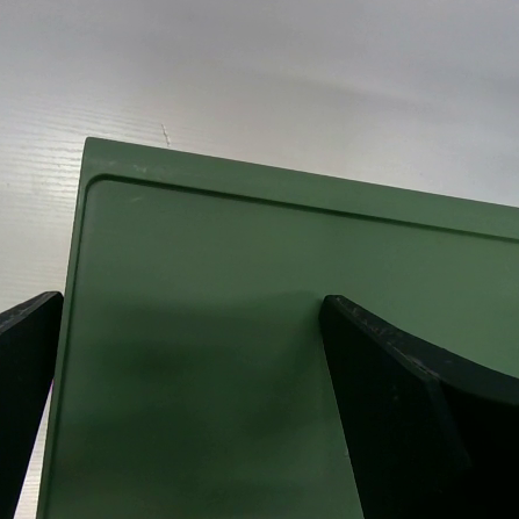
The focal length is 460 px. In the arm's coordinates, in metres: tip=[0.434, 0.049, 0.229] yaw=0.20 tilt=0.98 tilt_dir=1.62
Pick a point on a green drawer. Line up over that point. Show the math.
Green drawer: at (195, 413)
Where the gripper would land: (192, 303)
Offset right in the picture ≈ 0.000 m
Offset up in the picture ≈ -0.035 m
Picture right, in the arm's axes = (cos(yaw), sin(yaw)) = (cos(0.20), sin(0.20)) = (0.980, 0.199)
Picture up, in the arm's axes = (-sin(yaw), cos(yaw)) = (-0.199, 0.980)
Move = offset right · picture right + offset up · picture up = 0.000 · (0.980, 0.199) + (-0.035) · (-0.199, 0.980) = (0.007, -0.034) m
Target = tip + move = (0.434, 0.049) + (0.007, -0.034) = (0.441, 0.015) m
Length of the move = √(0.007² + (-0.034)²) = 0.035 m
Lined up before the move (within 0.02 m)? 0.035 ≥ 0.02, so no
